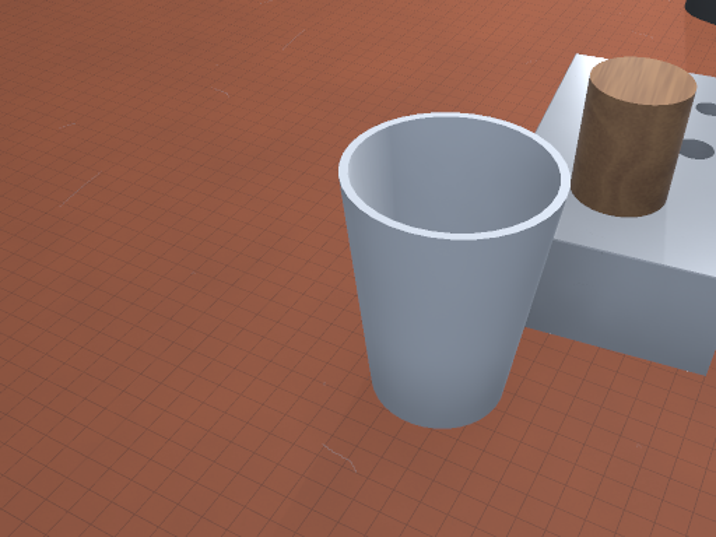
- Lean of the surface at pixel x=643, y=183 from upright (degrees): 0°
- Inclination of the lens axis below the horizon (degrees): 40°
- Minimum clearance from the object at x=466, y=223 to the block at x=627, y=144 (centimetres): 1 centimeter
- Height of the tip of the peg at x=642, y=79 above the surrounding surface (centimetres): 5 centimeters
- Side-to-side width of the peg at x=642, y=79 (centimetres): 4 centimeters
